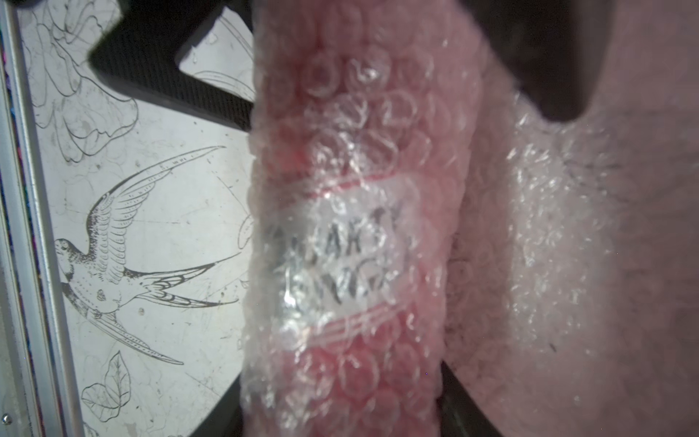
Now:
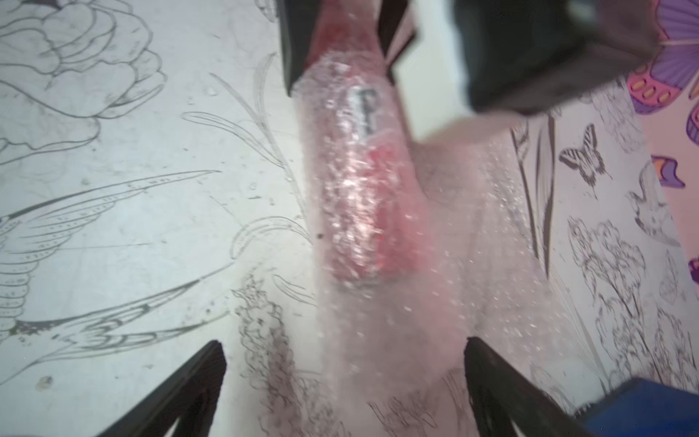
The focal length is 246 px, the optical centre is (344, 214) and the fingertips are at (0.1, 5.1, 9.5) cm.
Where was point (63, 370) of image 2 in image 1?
[147, 307]
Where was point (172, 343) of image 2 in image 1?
[200, 312]
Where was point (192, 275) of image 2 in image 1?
[210, 258]
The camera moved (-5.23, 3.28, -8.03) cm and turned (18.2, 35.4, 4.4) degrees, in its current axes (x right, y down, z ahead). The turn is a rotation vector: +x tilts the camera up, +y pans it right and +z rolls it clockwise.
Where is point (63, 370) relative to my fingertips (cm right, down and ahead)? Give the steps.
Match in image 1: (147, 307)
Lens distortion: small
Without the rotation = (147, 307) rotated by (-18.2, -35.4, -4.4) degrees = (-1055, 1013)
Parallax in x = -1055 - 63 = -1118 px
Pixels from centre = -1055 - 344 = -1399 px
Depth = (focal length * move right - pixels from centre * move ahead) / parallax = (246 * (-5.23) - (-1399) * (-8.03)) / (-1118) = (-1286.58 - 11233.97) / (-1118) = -12520.55 / (-1118) = 11.2 cm
Right of the camera ≈ -12.8 cm
Down from the camera ≈ 6.7 cm
Offset = (right, down, depth) - fingertips = (-12.8, 6.7, 11.2) - (0.1, 5.1, 9.5) = (-12.9, 1.6, 1.7) cm
Would the fingertips close on that exact spot? no
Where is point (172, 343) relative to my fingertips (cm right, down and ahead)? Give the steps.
Match in image 1: (200, 312)
Lens distortion: small
Without the rotation = (200, 312) rotated by (-18.2, -35.4, -4.4) degrees = (-397, 734)
Parallax in x = -397 - 172 = -569 px
Pixels from centre = -397 - 344 = -741 px
Depth = (focal length * move right - pixels from centre * move ahead) / parallax = (246 * (-5.23) - (-741) * (-8.03)) / (-569) = (-1286.58 - 5950.23) / (-569) = -7236.81 / (-569) = 12.7 cm
Right of the camera ≈ -8.9 cm
Down from the camera ≈ 6.2 cm
Offset = (right, down, depth) - fingertips = (-8.9, 6.2, 12.7) - (0.1, 5.1, 9.5) = (-9.0, 1.1, 3.2) cm
Would the fingertips close on that exact spot? no
